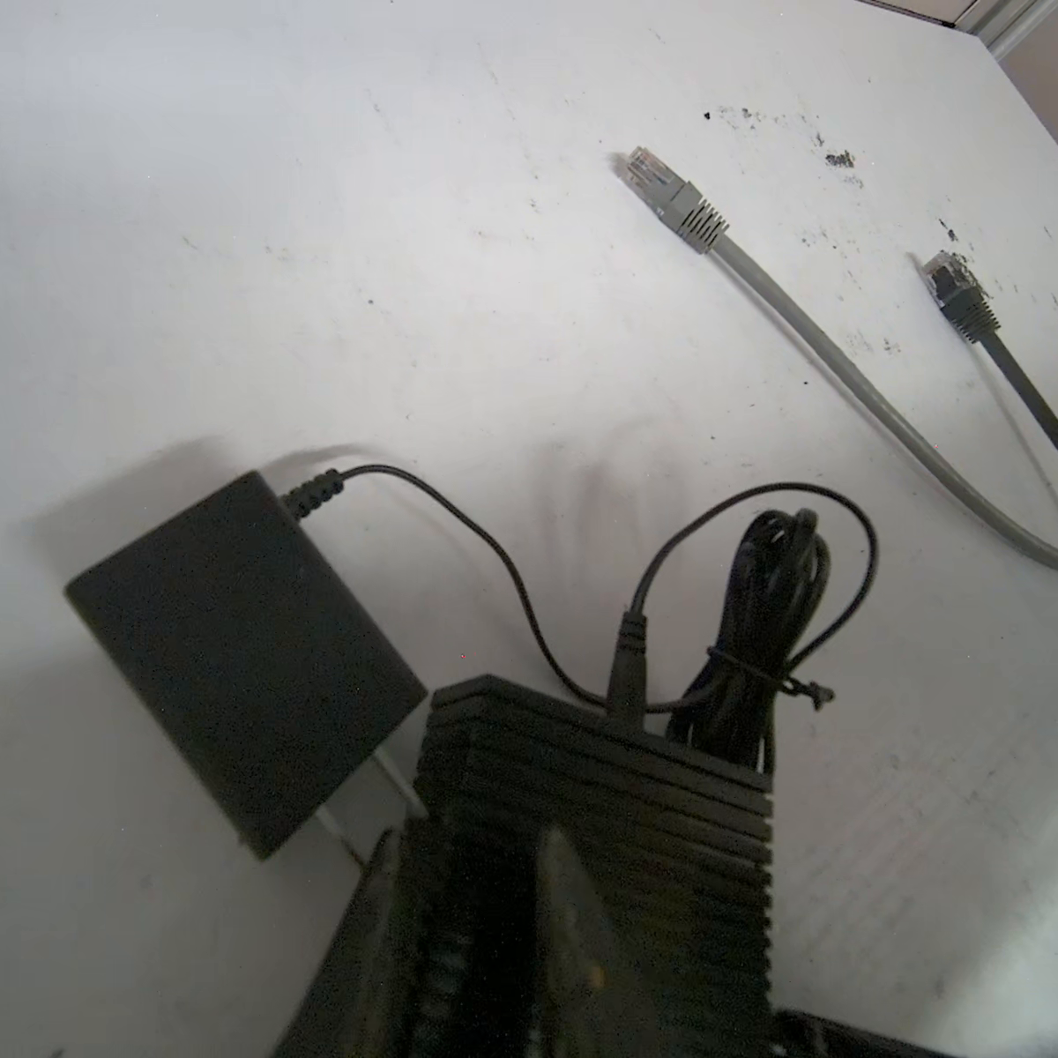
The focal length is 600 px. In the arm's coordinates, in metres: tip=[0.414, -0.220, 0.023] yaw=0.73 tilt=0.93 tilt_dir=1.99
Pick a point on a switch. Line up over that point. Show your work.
Switch: pixel (598, 826)
Where the gripper would land: (463, 859)
Error right in the image ≈ 0.019 m
Error up in the image ≈ 0.005 m
Image right, in the arm's axes = (cos(yaw), sin(yaw)) = (cos(0.73), sin(0.73)) = (0.745, 0.667)
Image up, in the arm's axes = (-sin(yaw), cos(yaw)) = (-0.667, 0.745)
Move = error right * image right + error up * image up = 0.019 * (0.745, 0.667) + 0.005 * (-0.667, 0.745) = (0.011, 0.016) m
Goal = tip + move = (0.414, -0.220) + (0.011, 0.016) = (0.425, -0.204) m
Distance to move = sqrt(0.011^2 + 0.016^2) = 0.019 m
Lined up before the move (within 0.02 m)? 0.019 < 0.02, so yes
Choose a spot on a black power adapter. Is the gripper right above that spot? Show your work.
Black power adapter: pixel (241, 650)
Where the gripper would land: (463, 859)
Error right in the image ≈ -0.037 m
Error up in the image ≈ 0.028 m
Image right, in the arm's axes = (cos(yaw), sin(yaw)) = (cos(0.73), sin(0.73)) = (0.745, 0.667)
Image up, in the arm's axes = (-sin(yaw), cos(yaw)) = (-0.667, 0.745)
Move = error right * image right + error up * image up = -0.037 * (0.745, 0.667) + 0.028 * (-0.667, 0.745) = (-0.046, -0.004) m
Goal = tip + move = (0.414, -0.220) + (-0.046, -0.004) = (0.368, -0.224) m
Distance to move = sqrt((-0.046)^2 + (-0.004)^2) = 0.046 m
Lined up (within 0.02 m)? 0.046 >= 0.02, so no
